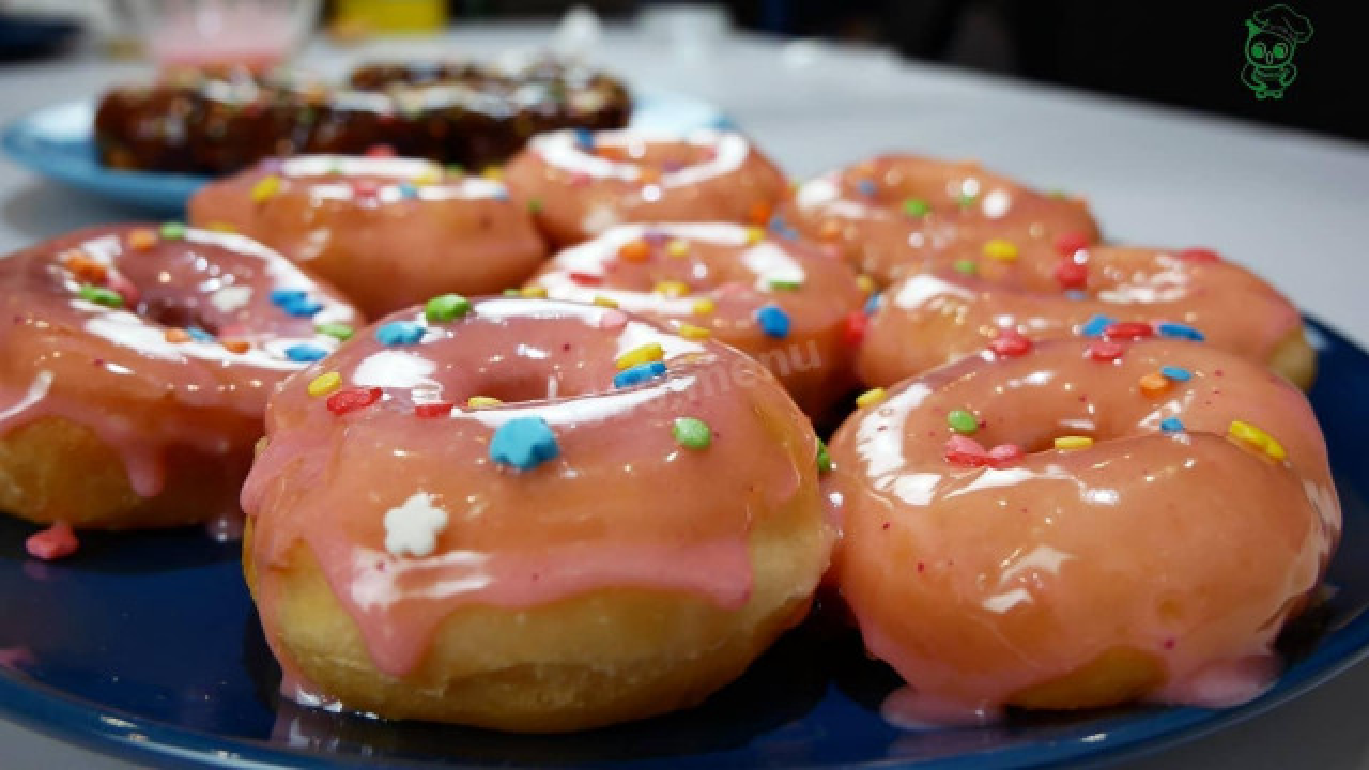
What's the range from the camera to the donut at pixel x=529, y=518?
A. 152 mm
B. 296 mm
B. 296 mm
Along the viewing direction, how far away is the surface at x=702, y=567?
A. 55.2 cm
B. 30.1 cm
B. 30.1 cm
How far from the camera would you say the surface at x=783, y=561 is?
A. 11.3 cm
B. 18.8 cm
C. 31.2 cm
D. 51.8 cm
C. 31.2 cm
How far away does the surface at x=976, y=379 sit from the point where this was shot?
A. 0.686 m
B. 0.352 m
B. 0.352 m
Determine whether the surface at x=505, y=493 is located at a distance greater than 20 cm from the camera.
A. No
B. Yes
B. Yes
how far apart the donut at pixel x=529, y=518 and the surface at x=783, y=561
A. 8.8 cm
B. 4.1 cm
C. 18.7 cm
B. 4.1 cm
